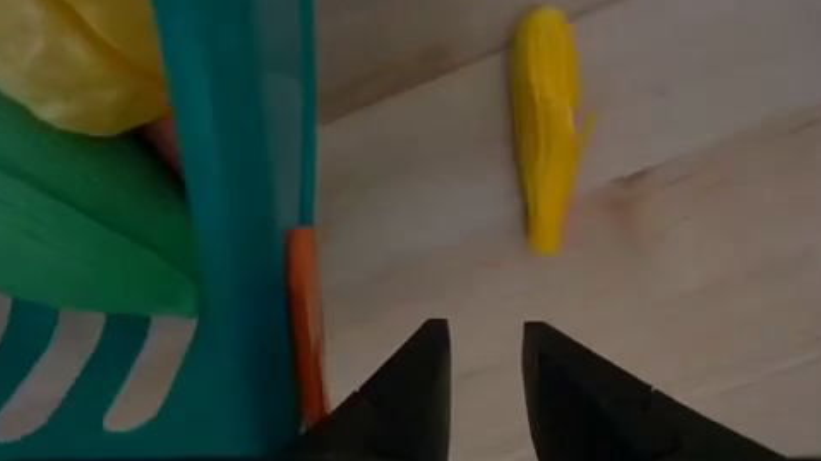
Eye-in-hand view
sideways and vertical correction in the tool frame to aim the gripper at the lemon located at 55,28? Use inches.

left 3.3 inches, up 2.4 inches

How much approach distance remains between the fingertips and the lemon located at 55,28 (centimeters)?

1.8 centimeters

